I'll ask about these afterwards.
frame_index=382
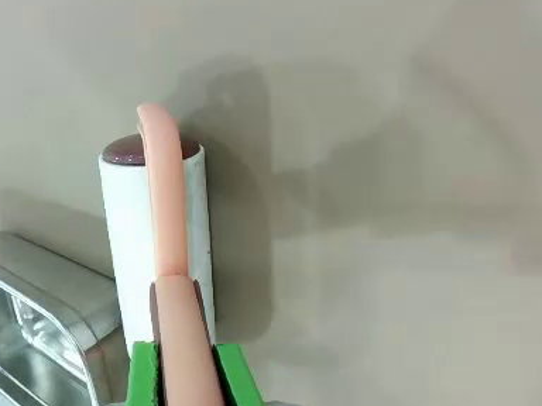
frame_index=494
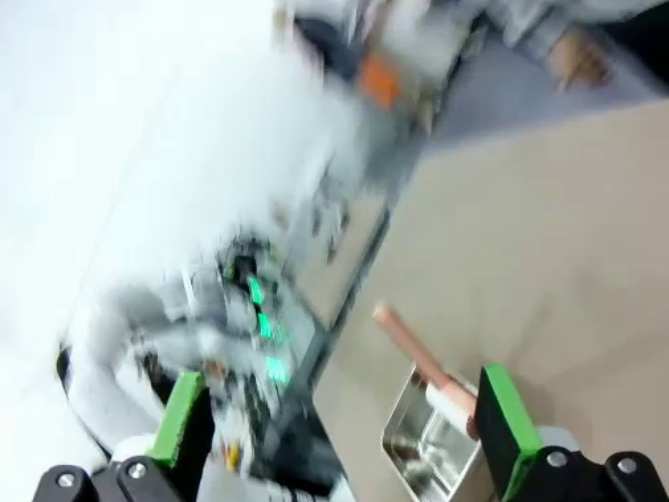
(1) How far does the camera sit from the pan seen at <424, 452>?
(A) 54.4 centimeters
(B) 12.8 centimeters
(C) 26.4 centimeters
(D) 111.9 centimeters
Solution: A
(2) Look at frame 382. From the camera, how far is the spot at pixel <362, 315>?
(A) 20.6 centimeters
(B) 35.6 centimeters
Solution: A
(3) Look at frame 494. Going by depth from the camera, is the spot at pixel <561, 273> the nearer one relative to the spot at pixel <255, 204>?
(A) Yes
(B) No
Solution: A
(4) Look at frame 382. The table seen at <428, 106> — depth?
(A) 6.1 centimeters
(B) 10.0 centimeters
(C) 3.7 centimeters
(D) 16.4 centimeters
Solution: D
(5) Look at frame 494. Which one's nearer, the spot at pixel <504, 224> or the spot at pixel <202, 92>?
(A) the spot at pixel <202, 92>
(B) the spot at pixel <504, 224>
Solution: B
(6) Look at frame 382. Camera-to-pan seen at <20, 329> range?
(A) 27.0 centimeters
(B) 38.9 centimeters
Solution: B
